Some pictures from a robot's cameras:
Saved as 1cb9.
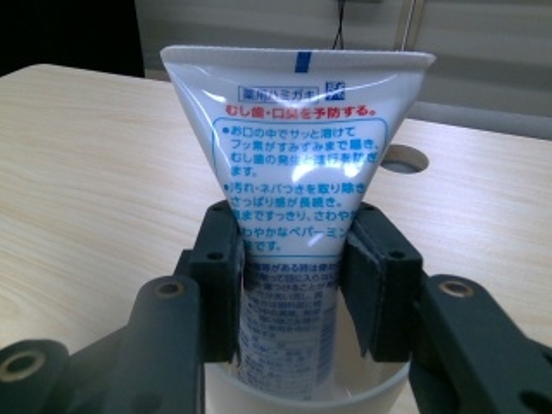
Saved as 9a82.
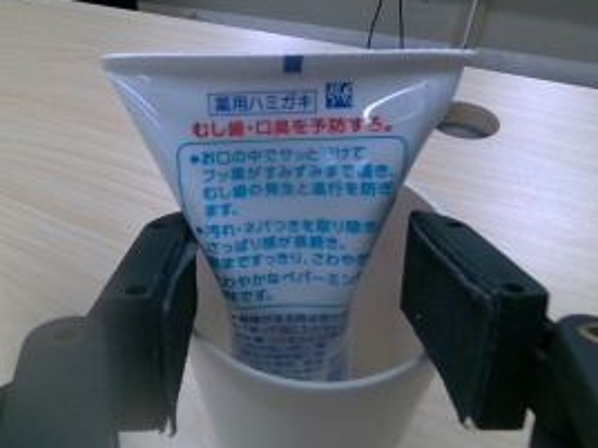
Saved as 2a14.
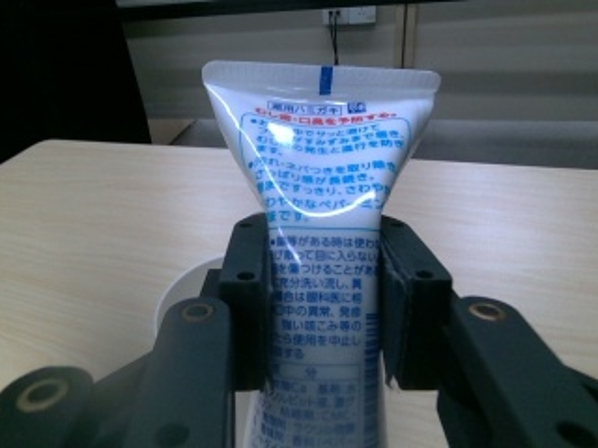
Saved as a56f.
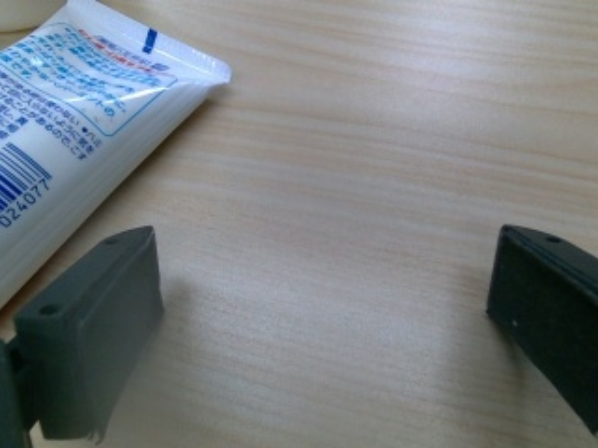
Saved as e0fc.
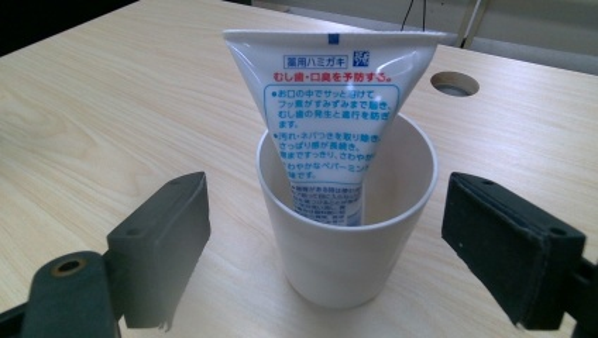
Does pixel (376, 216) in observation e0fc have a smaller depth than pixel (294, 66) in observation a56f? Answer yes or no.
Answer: no
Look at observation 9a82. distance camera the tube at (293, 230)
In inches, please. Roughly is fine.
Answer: 3
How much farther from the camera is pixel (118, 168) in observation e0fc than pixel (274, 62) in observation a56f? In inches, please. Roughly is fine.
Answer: 5
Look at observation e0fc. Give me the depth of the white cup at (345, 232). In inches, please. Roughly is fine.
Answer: 4
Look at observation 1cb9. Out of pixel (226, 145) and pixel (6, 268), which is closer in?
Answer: pixel (226, 145)
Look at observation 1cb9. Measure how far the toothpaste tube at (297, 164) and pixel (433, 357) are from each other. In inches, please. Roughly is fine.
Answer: 2
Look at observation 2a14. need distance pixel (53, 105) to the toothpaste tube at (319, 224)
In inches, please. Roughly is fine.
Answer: 50
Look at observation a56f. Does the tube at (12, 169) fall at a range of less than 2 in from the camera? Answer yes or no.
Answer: no
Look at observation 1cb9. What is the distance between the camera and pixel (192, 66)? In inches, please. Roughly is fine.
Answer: 3
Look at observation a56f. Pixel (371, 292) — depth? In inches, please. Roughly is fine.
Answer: 4
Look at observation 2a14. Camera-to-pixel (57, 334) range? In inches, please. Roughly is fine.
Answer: 13
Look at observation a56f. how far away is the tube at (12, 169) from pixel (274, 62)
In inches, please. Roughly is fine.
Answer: 4
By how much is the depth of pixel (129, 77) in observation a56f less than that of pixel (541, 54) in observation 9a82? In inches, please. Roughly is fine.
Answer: 49
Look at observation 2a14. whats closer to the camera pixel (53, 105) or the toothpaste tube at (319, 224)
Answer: toothpaste tube at (319, 224)
